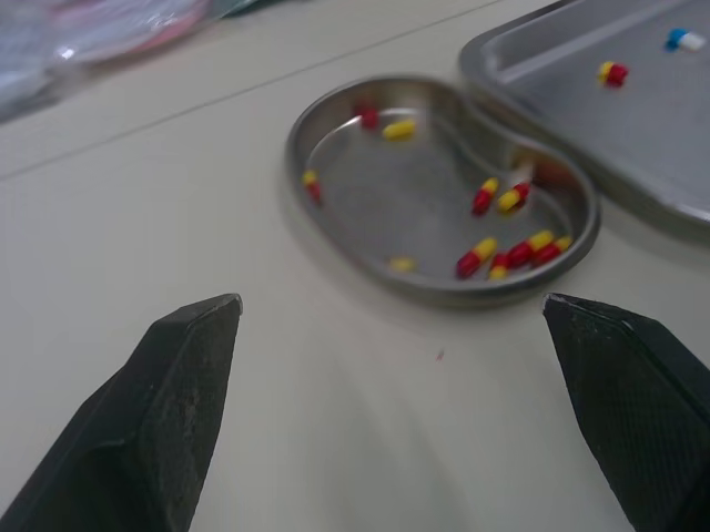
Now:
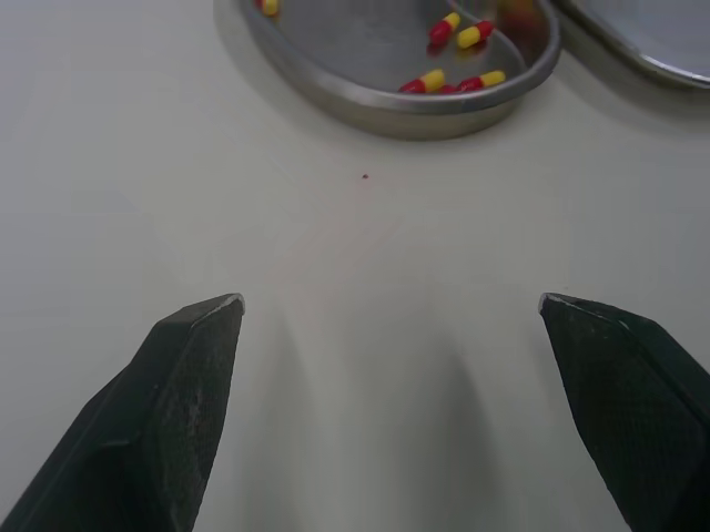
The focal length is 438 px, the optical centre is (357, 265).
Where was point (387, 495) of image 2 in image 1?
out of view
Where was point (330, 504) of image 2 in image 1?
out of view
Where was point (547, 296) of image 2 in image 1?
on the gripper
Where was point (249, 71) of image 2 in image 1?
[316, 260]
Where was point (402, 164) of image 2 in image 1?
[471, 339]
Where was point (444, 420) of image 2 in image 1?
out of view
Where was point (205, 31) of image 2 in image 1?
[273, 225]
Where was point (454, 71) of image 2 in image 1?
[503, 235]
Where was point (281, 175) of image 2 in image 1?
[360, 365]
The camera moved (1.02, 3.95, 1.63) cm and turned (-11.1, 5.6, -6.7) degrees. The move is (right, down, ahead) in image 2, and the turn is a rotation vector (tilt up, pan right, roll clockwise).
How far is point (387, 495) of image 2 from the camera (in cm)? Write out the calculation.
In image 1: out of view, so can't triangulate
Depth by eye ≈ 12.0 cm
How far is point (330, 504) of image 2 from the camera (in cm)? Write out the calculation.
In image 1: out of view, so can't triangulate
Depth by eye ≈ 11.8 cm
